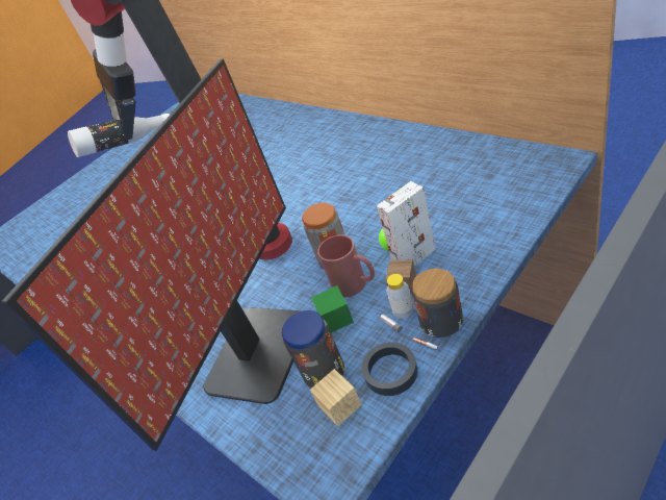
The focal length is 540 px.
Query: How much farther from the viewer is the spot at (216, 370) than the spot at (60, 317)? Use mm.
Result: 429 mm
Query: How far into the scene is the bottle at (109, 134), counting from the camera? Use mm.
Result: 1233 mm
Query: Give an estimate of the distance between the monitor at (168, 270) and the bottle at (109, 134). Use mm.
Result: 546 mm
